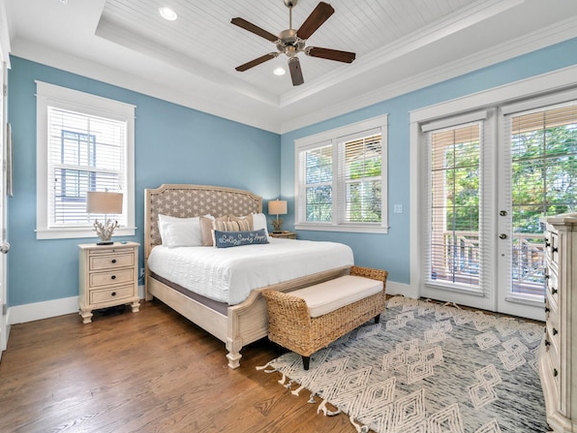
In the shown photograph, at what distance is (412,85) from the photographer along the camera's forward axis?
141 inches

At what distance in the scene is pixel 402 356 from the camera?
2061 millimetres

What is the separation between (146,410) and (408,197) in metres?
3.41

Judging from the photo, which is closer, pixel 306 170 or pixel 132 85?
pixel 132 85

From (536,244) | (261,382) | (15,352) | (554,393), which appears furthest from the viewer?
(536,244)

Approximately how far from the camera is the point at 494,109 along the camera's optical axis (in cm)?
304

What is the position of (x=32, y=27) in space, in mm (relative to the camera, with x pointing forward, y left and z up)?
(2708, 2422, 1784)

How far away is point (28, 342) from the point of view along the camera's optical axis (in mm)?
2364

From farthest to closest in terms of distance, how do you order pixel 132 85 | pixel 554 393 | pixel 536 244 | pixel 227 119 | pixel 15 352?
pixel 227 119, pixel 132 85, pixel 536 244, pixel 15 352, pixel 554 393

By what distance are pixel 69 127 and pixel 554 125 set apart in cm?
511

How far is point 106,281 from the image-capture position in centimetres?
295

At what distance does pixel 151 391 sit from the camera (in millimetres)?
1705

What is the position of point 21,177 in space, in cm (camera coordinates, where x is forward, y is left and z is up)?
(288, 272, 39)

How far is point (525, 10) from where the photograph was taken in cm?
240

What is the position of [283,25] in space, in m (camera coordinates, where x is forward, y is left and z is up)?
(2.90, 0.05, 1.95)

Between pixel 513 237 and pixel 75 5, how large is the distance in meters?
4.67

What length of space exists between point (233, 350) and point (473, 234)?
2.88 m

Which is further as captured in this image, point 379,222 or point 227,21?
point 379,222

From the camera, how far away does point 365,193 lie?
4149mm

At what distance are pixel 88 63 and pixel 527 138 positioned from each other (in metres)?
4.88

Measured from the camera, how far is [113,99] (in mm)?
3487

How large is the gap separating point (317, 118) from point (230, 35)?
80.4 inches

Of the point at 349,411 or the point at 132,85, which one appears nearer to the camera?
the point at 349,411
